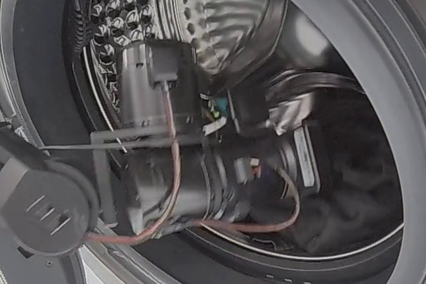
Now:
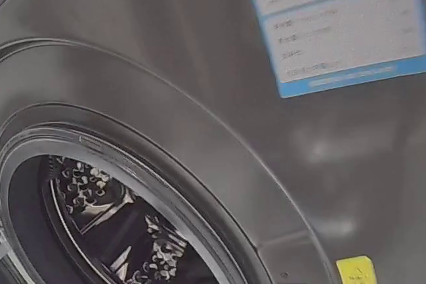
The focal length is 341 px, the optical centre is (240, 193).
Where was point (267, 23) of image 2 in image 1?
out of view
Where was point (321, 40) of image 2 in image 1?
out of view
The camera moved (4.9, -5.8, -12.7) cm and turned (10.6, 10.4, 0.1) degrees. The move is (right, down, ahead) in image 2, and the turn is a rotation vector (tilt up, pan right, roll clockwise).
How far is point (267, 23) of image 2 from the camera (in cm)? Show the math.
Match in image 1: out of view, so can't triangulate
Depth ≈ 13.9 cm
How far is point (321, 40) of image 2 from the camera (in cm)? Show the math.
Match in image 1: out of view, so can't triangulate
Depth ≈ 13.5 cm
